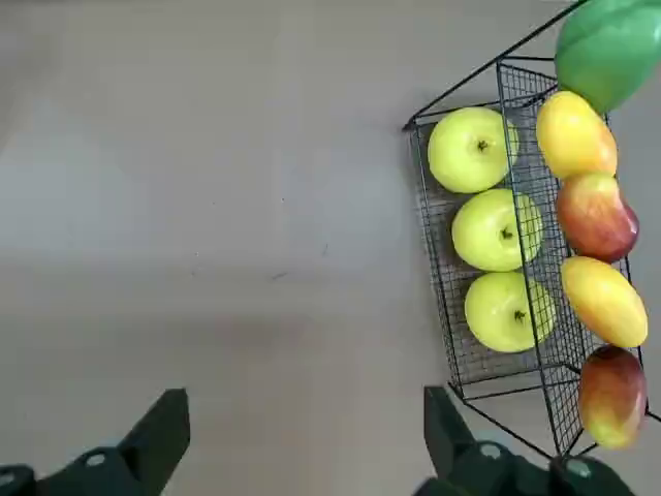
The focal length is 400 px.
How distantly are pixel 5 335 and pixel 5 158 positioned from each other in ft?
0.861

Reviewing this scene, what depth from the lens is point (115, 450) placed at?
9.8 cm

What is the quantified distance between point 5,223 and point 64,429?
1.052 feet

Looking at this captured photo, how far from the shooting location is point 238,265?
1.947ft

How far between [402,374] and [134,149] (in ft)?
1.704

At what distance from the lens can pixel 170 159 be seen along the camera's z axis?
0.585 meters

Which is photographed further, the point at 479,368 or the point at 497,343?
the point at 479,368

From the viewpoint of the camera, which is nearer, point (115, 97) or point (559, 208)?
point (559, 208)

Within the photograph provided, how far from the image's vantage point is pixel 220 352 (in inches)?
23.58

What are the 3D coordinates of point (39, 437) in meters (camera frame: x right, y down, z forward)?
(-0.442, 0.284, 0.601)

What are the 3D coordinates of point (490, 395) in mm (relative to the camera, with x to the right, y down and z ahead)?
(239, 219, 600)

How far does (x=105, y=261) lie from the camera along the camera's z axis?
23.27 inches

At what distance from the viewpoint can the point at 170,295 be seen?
59.4 centimetres

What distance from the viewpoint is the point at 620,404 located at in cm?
38.3

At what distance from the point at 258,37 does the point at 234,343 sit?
0.451 meters

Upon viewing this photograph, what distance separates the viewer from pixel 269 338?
0.599 metres

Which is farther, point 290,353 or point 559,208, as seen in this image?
point 290,353
